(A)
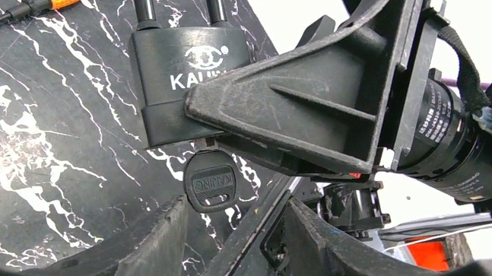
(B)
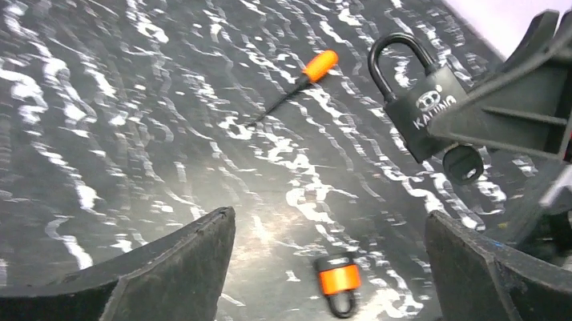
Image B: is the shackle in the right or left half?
right

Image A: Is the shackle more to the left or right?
left

